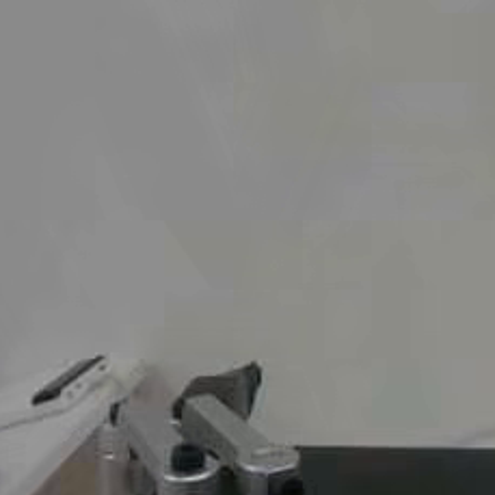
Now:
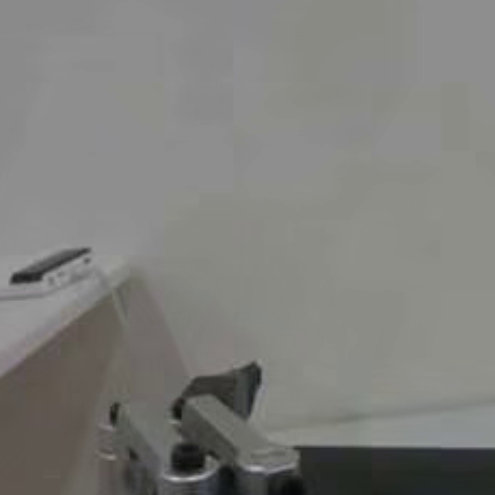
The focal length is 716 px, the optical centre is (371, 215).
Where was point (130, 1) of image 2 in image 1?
[97, 119]
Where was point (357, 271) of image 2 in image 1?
[357, 327]
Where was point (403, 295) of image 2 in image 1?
[404, 341]
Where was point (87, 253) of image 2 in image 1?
[101, 361]
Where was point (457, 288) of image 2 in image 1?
[454, 324]
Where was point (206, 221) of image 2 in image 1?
[206, 308]
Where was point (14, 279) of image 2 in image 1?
[35, 400]
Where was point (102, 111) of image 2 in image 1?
[91, 225]
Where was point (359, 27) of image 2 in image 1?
[310, 99]
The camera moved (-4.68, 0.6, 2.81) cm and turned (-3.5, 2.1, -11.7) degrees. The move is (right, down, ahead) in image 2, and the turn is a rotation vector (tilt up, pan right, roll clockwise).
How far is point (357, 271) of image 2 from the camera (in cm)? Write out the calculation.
Match in image 1: (357, 327)
Lens distortion: small
Without the rotation = (357, 327) rotated by (3.5, -2.1, 11.7) degrees = (313, 275)
Shift in x = 313 - 357 = -44 px
Pixels from centre = 313 - 371 = -58 px
Depth = (focal length * move right - pixels from centre * move ahead) / shift = (716 * (-4.68) - (-58) * 2.81) / (-44) = (-3350.88 - (-162.98)) / (-44) = -3187.9 / (-44) = 72.5 cm
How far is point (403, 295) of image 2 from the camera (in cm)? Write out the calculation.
Match in image 1: (404, 341)
Lens distortion: small
Without the rotation = (404, 341) rotated by (3.5, -2.1, 11.7) degrees = (356, 298)
Shift in x = 356 - 403 = -47 px
Pixels from centre = 356 - 371 = -15 px
Depth = (focal length * move right - pixels from centre * move ahead) / shift = (716 * (-4.68) - (-15) * 2.81) / (-47) = (-3350.88 - (-42.15)) / (-47) = -3308.73 / (-47) = 70.4 cm
